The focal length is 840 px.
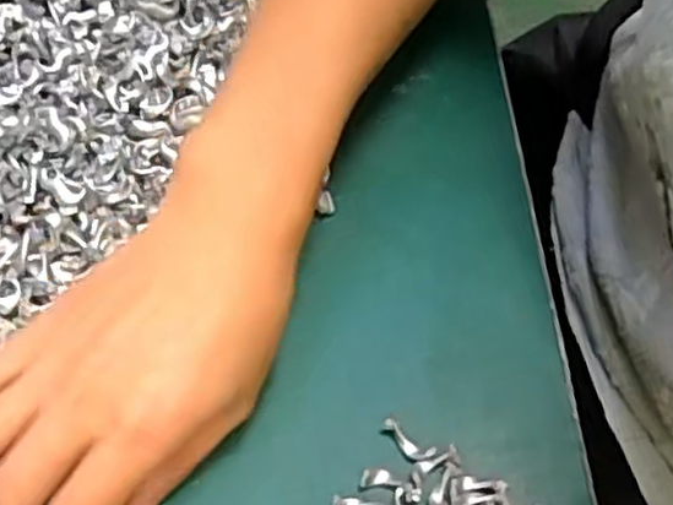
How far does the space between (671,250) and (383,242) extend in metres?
0.111

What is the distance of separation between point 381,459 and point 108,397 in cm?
10.2

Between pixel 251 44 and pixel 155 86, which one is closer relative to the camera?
pixel 251 44

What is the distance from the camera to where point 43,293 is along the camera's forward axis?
307 millimetres

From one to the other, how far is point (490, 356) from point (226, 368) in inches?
4.33

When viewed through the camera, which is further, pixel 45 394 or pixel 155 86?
pixel 155 86

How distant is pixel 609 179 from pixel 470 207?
79 mm

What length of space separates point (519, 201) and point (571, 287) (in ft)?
0.297

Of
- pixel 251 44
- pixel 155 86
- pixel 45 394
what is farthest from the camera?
pixel 155 86

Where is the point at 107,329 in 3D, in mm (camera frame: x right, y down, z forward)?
(-71, 24, 255)

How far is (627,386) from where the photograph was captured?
15.85 inches

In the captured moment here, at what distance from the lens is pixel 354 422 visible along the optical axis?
300mm

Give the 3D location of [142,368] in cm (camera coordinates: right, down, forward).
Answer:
(-5.8, 3.5, 24.7)

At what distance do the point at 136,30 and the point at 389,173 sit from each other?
0.130 m

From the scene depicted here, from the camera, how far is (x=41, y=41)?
0.367 meters

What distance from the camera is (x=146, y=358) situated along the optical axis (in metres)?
0.248

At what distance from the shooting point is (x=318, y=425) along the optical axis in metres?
0.299

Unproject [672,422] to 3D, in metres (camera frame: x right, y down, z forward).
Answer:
(0.135, 0.069, 0.344)

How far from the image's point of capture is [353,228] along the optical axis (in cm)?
34.2

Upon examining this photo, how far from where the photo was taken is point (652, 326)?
340 mm

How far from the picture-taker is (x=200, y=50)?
374 mm

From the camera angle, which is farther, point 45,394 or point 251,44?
point 251,44

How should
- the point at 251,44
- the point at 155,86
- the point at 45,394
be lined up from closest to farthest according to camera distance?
1. the point at 45,394
2. the point at 251,44
3. the point at 155,86
